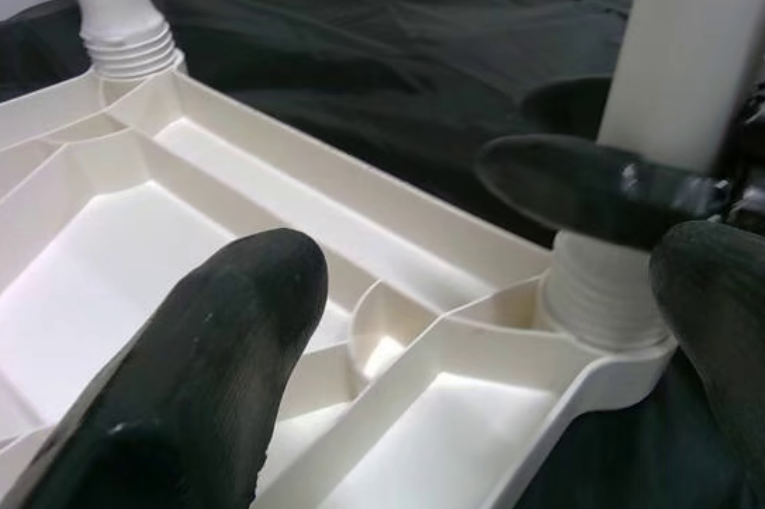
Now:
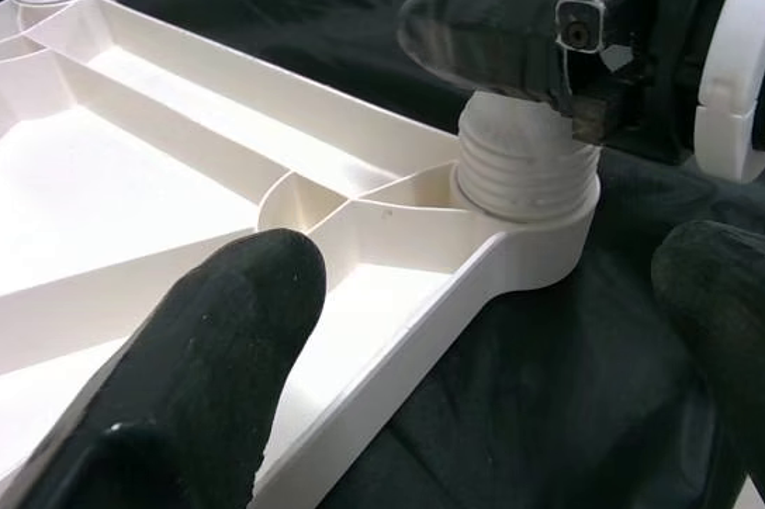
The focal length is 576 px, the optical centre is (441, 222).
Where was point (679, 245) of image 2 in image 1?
on the gripper
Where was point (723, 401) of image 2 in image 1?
on the gripper
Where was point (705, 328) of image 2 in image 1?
on the gripper
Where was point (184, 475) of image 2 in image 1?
on the gripper
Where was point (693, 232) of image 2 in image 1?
on the gripper
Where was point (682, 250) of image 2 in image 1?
on the gripper
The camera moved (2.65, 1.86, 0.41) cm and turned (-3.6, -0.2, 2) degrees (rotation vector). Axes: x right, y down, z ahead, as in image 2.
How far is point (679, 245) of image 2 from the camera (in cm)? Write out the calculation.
Same point in image 1: it moves with the camera, so can't triangulate
Estimated depth ≈ 8.7 cm
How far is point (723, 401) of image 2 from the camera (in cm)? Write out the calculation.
Same point in image 1: it moves with the camera, so can't triangulate
Estimated depth ≈ 7.8 cm
